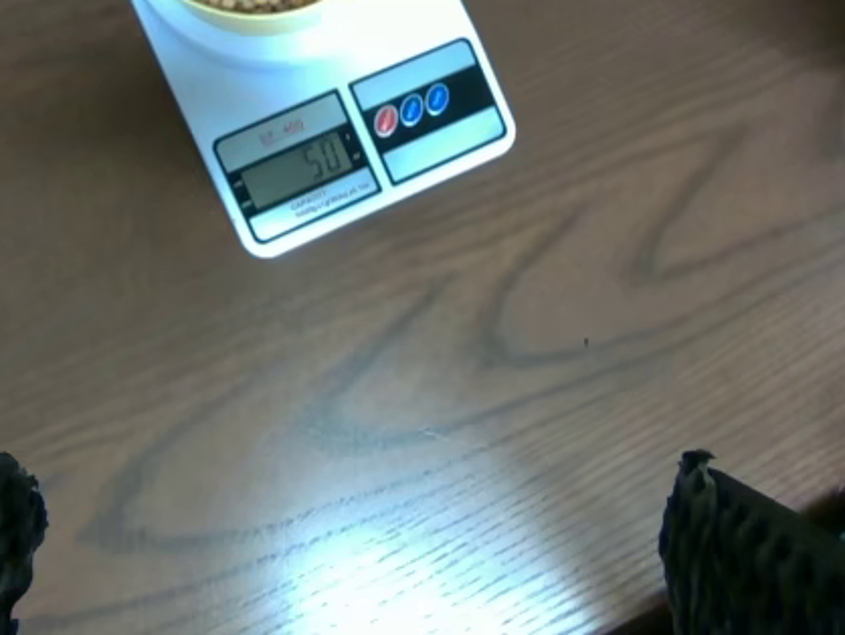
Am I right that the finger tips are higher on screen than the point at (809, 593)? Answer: Yes.
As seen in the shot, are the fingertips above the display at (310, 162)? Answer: No.
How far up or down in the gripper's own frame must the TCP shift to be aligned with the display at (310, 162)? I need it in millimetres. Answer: It's 22 mm down in the gripper's frame.
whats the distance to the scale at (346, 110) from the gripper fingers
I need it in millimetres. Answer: That's about 257 mm.
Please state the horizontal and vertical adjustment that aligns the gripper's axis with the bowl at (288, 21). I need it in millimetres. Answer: It needs 30 mm left and 45 mm up.
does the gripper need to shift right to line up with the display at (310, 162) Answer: No
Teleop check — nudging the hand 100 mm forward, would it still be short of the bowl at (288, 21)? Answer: Yes
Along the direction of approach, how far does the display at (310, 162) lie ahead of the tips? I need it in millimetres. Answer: About 242 mm, forward only.
